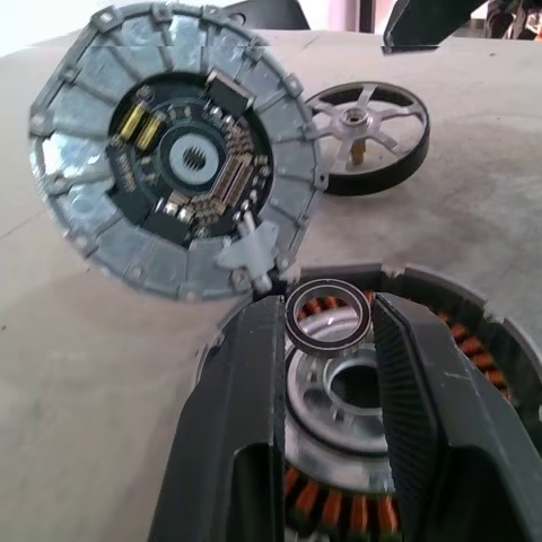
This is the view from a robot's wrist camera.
The width of the lid at <177, 168> is 8.5 centimetres.
The z-distance from the camera to the lid at <177, 168> is 13.5 centimetres.
